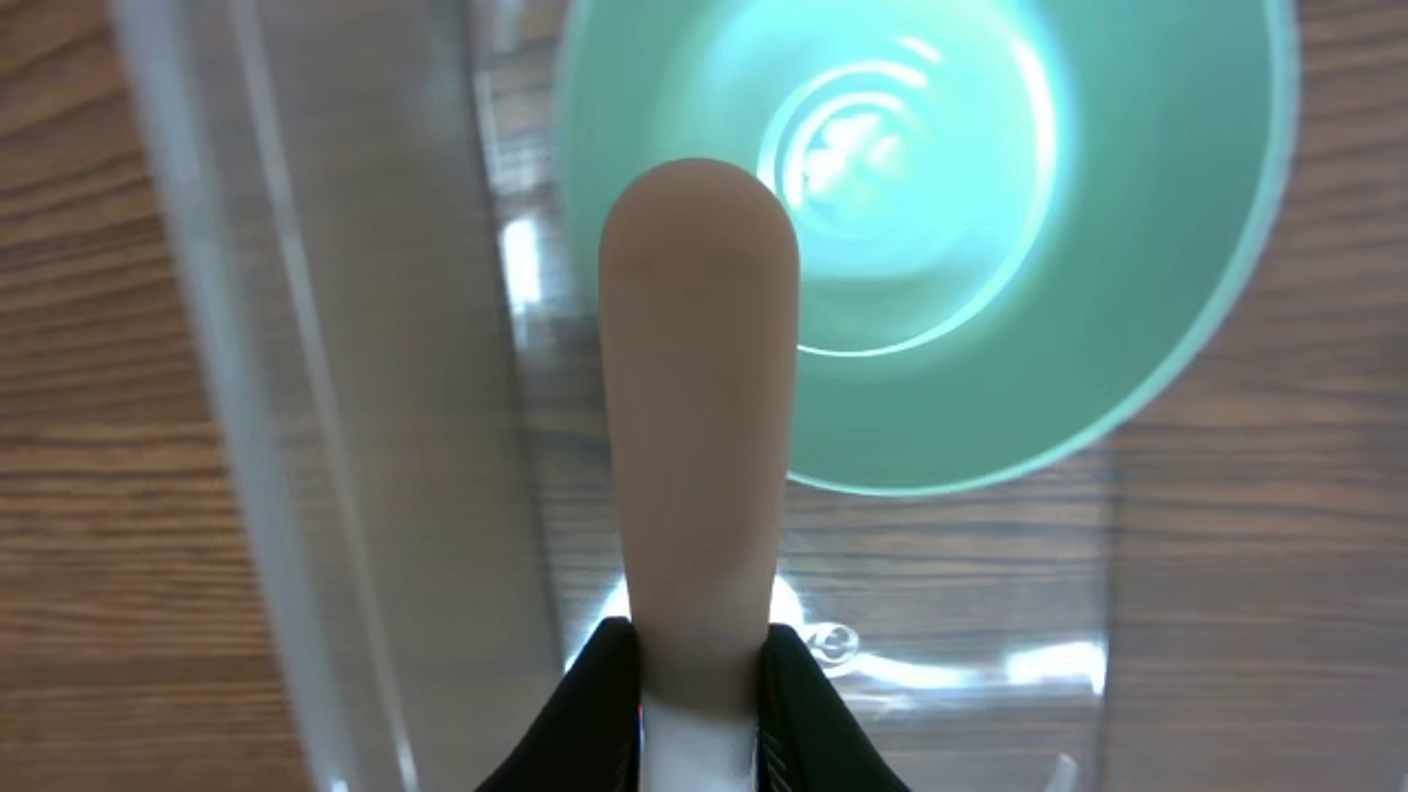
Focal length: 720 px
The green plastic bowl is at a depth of 161 millimeters.
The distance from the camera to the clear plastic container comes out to 187 millimeters.
